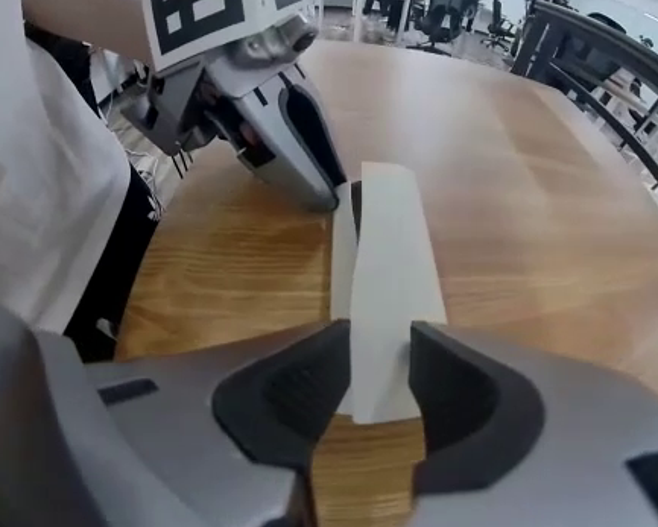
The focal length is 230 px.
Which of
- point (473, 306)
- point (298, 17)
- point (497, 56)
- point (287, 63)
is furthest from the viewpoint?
point (497, 56)

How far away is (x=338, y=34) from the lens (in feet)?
7.566

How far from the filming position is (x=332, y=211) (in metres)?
0.193

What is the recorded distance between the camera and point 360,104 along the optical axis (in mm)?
276

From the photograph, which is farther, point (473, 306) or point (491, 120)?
point (491, 120)

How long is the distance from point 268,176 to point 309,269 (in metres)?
0.075

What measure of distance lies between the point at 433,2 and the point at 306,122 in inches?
115.36

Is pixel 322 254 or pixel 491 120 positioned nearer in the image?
pixel 322 254

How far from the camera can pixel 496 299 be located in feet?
0.521

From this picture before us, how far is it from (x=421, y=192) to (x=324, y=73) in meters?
0.306

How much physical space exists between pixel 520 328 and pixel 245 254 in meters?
0.231

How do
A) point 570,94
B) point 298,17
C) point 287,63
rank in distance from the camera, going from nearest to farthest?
point 298,17, point 287,63, point 570,94

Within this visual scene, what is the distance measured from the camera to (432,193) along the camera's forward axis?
204mm

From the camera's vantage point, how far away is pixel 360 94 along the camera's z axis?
0.287m

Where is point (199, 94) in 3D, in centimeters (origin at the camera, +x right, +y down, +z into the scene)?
(-8.2, -9.2, 10.7)

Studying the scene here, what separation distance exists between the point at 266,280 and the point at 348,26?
444.9cm

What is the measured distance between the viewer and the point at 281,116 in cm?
13.2

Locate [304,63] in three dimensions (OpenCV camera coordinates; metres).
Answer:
(-0.067, -0.377, 0.340)

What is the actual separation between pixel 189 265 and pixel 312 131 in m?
0.154

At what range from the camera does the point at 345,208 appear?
18.8 cm

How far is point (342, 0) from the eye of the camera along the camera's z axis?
9.709 ft

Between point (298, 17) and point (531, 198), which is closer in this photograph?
point (298, 17)

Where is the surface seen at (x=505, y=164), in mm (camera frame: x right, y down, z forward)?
(223, -119, 216)
